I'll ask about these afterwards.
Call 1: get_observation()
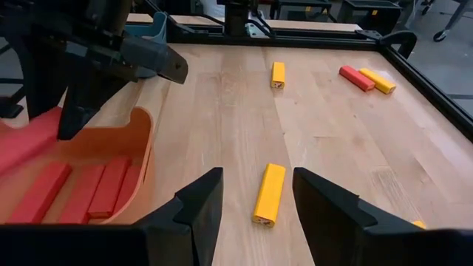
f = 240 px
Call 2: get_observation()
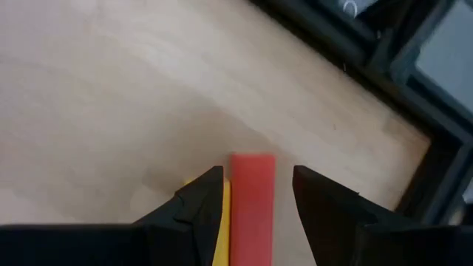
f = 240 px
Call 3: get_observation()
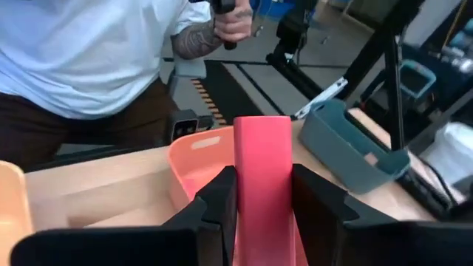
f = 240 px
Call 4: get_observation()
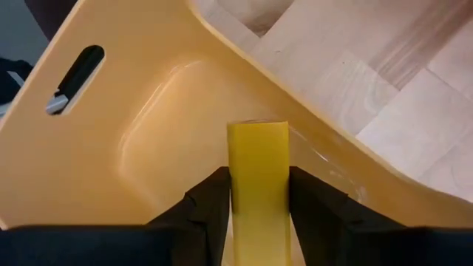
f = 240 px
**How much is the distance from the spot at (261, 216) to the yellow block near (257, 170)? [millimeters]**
19

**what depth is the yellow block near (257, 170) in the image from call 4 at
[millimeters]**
93

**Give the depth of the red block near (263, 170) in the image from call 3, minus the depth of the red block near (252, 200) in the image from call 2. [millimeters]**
-45

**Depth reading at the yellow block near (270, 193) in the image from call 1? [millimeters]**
271

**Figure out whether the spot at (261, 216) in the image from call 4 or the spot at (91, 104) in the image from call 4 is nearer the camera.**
spot at (261, 216) in the image from call 4

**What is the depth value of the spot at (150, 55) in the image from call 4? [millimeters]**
152

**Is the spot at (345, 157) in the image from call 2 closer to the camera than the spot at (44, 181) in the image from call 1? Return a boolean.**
true

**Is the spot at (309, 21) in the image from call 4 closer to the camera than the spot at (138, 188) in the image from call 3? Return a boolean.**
true

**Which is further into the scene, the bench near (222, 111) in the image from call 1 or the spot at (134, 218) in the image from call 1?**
bench near (222, 111) in the image from call 1

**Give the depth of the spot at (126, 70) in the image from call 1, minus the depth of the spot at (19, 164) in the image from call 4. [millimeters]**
77

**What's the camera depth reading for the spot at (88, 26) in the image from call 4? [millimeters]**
114

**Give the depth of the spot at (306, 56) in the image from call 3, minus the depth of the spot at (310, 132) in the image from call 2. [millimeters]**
3153

